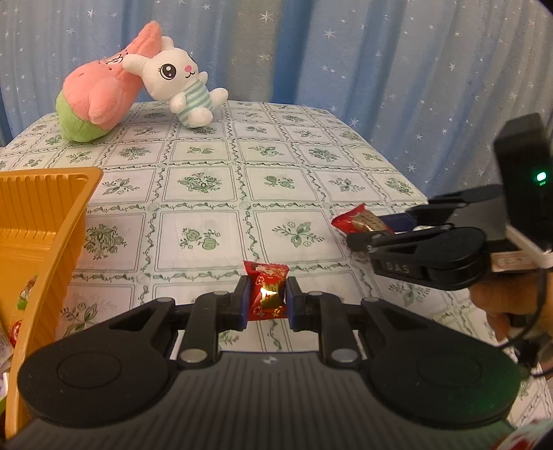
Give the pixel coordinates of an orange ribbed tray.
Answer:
[41,221]

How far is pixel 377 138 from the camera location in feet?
2.48

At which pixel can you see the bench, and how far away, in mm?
(204, 193), 290 mm

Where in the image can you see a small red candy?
(268, 294)

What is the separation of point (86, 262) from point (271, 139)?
0.34m

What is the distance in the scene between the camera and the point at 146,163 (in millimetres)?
320

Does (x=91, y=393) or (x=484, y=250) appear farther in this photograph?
(x=484, y=250)

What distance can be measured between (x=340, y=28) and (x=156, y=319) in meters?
0.74

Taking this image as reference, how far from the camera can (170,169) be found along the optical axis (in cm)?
31.7

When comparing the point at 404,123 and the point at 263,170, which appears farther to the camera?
the point at 404,123

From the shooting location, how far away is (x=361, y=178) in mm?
378

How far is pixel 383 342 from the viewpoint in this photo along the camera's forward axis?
0.214 feet

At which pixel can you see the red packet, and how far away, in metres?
(361,219), 0.245 metres

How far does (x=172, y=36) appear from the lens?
53.9 centimetres

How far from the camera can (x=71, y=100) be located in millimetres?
281

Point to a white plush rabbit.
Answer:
(183, 86)

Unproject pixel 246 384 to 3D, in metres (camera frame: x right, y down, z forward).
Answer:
(-0.005, 0.038, 0.050)

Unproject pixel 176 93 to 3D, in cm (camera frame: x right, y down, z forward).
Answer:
(-15.4, -20.7, 37.2)

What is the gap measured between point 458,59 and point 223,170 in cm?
76.2

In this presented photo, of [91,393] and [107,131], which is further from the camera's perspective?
[107,131]

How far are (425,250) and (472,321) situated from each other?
16.6cm

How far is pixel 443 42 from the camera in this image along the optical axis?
0.49m
